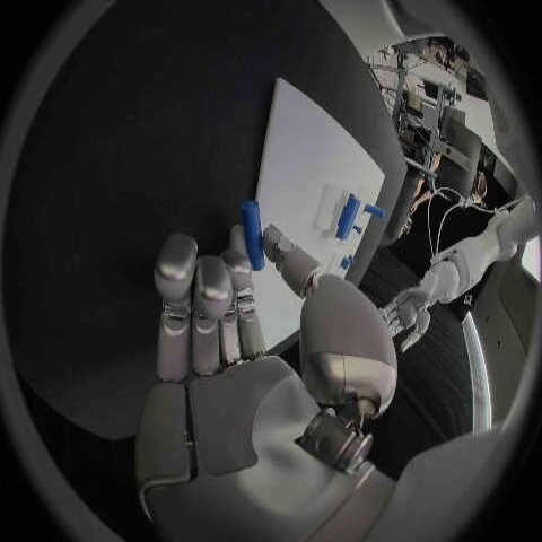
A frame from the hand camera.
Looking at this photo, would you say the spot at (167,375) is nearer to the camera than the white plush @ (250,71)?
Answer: no white plush in this image
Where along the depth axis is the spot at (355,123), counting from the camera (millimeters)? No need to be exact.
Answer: 159 mm
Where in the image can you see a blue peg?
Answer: (251,234)
